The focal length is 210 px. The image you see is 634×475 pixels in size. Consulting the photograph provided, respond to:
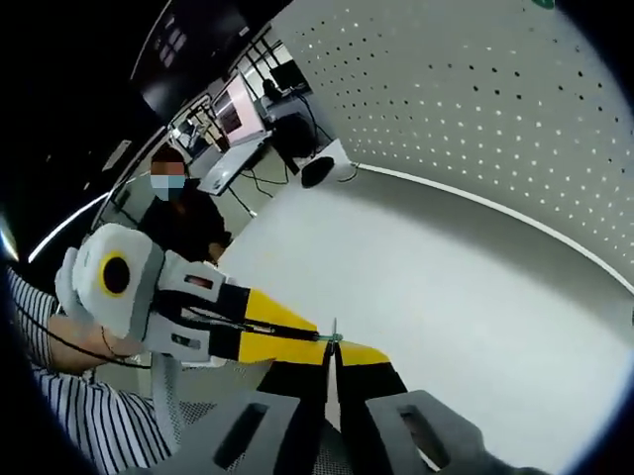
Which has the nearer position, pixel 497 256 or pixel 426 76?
pixel 426 76

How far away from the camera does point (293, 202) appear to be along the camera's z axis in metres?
0.48

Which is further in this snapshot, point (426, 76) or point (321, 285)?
point (321, 285)

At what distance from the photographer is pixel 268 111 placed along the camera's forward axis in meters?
2.42

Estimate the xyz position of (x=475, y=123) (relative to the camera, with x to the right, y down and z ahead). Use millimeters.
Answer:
(175, -143, 173)

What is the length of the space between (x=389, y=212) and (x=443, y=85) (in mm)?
219

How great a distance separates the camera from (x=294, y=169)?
84.2cm

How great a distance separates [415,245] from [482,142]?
0.17 m

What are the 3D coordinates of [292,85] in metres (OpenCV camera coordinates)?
(-0.475, -2.056, 2.130)

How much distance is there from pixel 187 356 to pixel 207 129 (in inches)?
180.79

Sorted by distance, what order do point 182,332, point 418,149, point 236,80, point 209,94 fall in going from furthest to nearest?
point 209,94
point 236,80
point 418,149
point 182,332

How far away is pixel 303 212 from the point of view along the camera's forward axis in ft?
1.46

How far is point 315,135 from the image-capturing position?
89.68 inches

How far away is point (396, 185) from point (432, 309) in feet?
0.78

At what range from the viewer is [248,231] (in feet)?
1.67

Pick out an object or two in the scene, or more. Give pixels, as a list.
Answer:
- hook (332, 337)

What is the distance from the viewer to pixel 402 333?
219 millimetres

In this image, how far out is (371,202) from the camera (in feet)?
1.21
